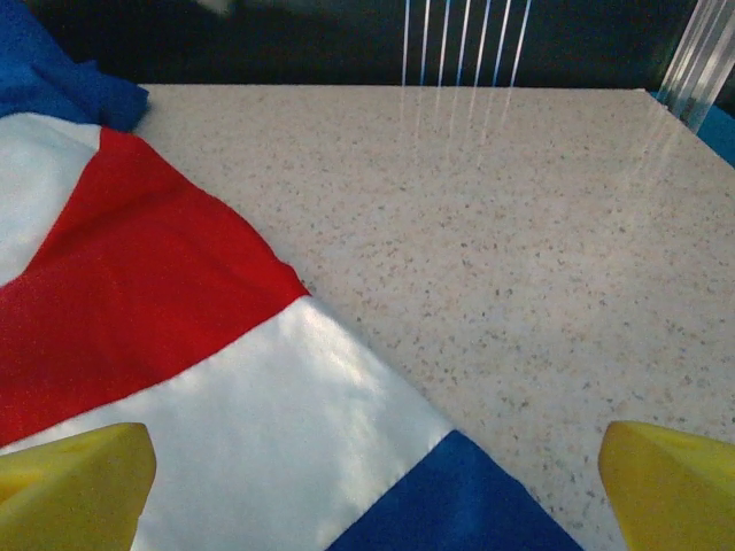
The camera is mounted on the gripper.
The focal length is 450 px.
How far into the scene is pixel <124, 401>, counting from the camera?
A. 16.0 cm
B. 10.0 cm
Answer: A
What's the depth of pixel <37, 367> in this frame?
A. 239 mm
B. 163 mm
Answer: B
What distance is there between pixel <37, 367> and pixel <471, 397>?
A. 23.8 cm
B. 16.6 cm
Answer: B
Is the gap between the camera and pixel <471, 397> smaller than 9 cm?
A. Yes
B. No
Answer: B
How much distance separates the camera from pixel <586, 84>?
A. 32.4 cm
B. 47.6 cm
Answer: B
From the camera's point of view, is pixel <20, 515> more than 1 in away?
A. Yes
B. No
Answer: A
